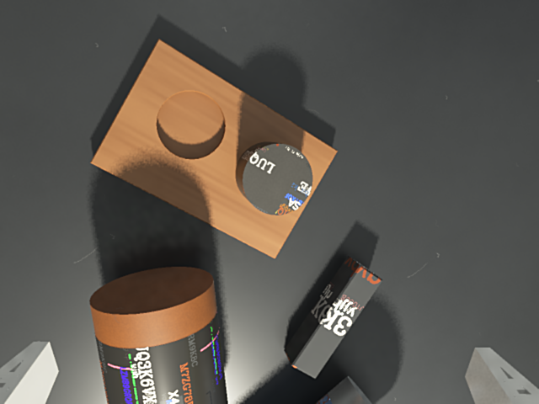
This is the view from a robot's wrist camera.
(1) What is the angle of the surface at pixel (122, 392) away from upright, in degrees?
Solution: 53
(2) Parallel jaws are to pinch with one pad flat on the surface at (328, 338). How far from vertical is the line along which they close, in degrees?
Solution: 0
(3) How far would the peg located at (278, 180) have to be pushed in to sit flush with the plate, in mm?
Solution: 25
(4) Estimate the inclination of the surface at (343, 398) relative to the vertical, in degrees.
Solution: 4
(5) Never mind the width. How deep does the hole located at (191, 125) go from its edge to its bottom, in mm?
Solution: 6
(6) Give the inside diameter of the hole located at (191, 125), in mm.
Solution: 33
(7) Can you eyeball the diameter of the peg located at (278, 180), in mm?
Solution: 33
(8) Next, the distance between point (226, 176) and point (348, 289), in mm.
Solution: 90
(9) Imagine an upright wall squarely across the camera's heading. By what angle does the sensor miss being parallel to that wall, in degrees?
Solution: 74
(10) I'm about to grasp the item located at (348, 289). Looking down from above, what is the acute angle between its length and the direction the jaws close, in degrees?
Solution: 56
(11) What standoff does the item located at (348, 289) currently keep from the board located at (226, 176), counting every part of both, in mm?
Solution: 39
